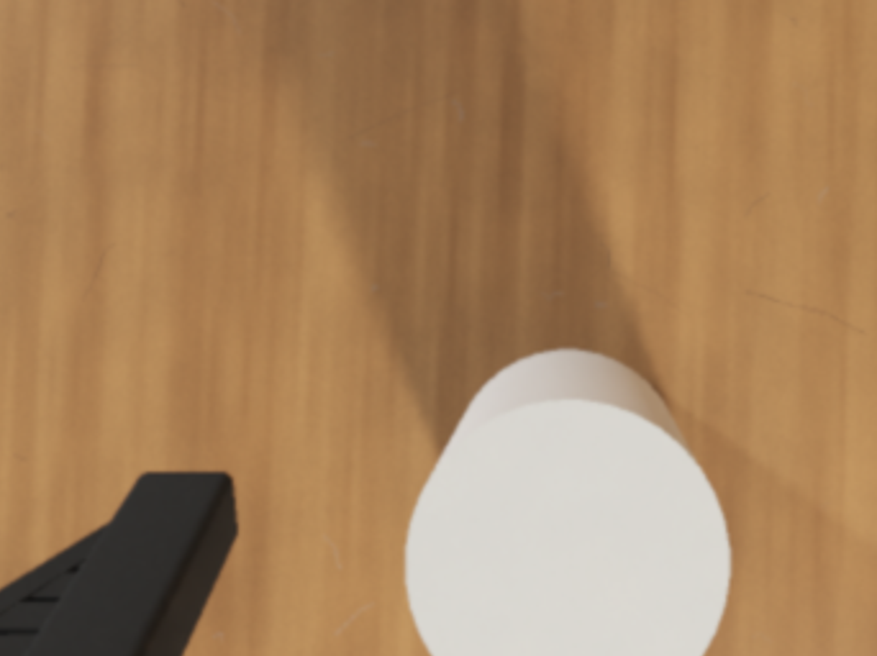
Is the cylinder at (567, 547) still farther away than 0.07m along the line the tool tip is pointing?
no
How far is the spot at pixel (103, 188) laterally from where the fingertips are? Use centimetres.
left: 10.9
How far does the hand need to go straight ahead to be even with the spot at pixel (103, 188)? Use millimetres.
140
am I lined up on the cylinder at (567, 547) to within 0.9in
no
